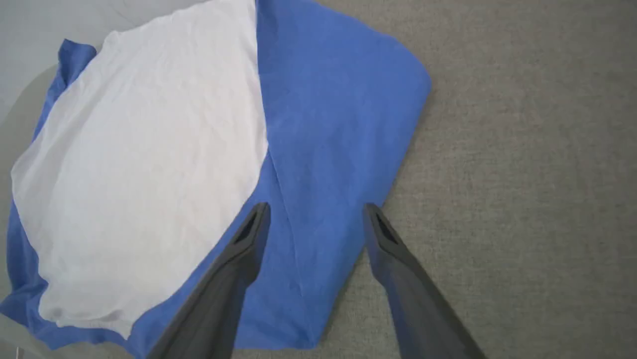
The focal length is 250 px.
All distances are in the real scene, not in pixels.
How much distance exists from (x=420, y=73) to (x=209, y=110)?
18.3cm

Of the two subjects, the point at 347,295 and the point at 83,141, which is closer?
the point at 347,295

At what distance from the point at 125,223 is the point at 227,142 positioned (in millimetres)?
121

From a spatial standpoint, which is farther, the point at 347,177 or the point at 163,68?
the point at 163,68

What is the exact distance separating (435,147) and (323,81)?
0.335 ft

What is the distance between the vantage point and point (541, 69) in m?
0.16

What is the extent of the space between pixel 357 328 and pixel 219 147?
0.17 m

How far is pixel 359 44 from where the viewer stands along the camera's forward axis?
0.20 metres

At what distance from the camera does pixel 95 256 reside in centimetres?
22.1

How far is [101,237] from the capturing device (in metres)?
0.22

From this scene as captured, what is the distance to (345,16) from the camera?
8.54 inches

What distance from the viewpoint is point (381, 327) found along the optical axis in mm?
143

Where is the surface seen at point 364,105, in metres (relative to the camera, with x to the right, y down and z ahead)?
(0.035, -0.054, 0.182)

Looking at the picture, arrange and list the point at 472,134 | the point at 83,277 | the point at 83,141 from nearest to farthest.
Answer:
the point at 472,134, the point at 83,277, the point at 83,141

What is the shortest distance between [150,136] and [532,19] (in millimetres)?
348

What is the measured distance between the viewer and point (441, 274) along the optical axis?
0.464 ft

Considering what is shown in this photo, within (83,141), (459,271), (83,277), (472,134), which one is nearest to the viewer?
(459,271)

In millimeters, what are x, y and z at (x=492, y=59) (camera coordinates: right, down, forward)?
(129, -87, 176)

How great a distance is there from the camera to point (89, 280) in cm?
21.6

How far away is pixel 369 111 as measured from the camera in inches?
7.00

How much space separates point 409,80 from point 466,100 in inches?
1.65

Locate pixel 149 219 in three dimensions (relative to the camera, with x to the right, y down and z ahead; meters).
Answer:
(-0.146, 0.036, 0.212)
